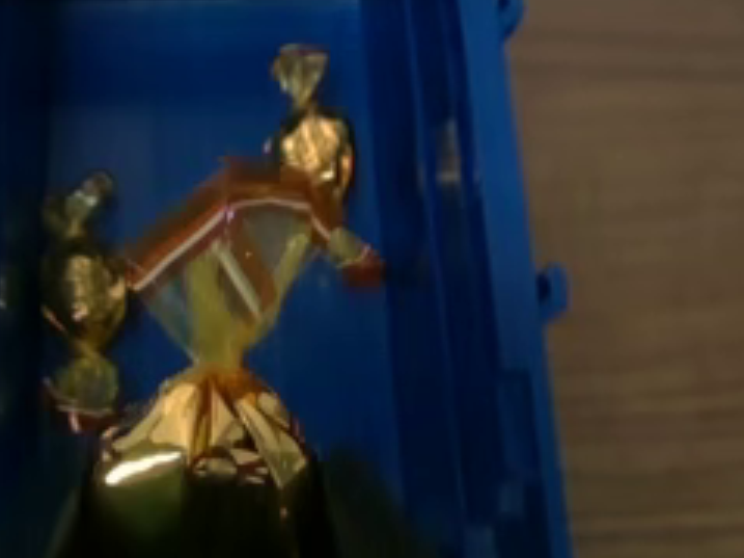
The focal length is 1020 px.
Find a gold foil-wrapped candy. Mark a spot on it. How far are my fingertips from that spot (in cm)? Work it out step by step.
Where the fingertips would meet: at (227, 448), depth ~ 9.9 cm
Gold foil-wrapped candy: at (82, 269), depth ~ 22.5 cm
Forward = object depth - fingertip depth = 22.5 - 9.9 = 12.6 cm
Right of the fingertips ~ -3.2 cm
Down from the fingertips ~ -0.1 cm
Distance = sqrt(forward**2 + right**2 + down**2) = sqrt(12.6**2 + (-3.2)**2 + (-0.1)**2) = 13.0 cm
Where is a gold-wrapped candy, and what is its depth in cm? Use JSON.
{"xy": [200, 494], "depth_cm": 8.5}
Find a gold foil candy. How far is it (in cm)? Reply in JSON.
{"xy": [309, 144], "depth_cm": 24.1}
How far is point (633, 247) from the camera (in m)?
0.25
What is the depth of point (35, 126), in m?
0.23
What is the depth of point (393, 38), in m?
0.23
